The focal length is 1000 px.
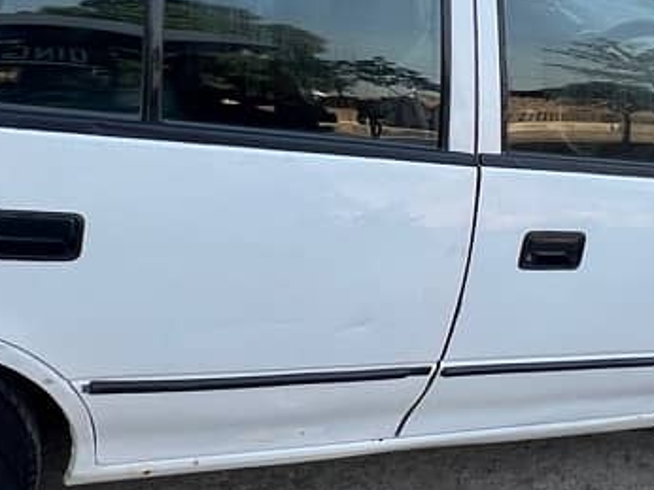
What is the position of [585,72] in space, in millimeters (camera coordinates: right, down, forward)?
(608, -405, 2306)

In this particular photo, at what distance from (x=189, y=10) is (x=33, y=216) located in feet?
1.60

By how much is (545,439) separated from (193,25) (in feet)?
6.05

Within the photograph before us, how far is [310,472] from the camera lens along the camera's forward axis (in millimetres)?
2858

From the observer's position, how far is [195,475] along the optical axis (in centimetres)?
279

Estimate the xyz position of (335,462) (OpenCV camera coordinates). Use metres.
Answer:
(0.03, 0.61, 2.90)

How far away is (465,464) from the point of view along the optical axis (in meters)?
2.98

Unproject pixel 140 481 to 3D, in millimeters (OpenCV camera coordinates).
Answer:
(-488, 620, 2747)

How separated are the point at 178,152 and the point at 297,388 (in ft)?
2.07

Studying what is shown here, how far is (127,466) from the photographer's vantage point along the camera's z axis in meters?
2.24

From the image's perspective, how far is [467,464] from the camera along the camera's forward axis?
9.78ft

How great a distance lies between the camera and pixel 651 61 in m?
2.41

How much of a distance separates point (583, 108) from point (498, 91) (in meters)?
0.26

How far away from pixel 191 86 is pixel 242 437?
2.69ft

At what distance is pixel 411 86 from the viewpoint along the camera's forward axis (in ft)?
6.95

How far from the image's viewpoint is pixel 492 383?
7.95 feet

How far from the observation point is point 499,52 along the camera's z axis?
2.15 m
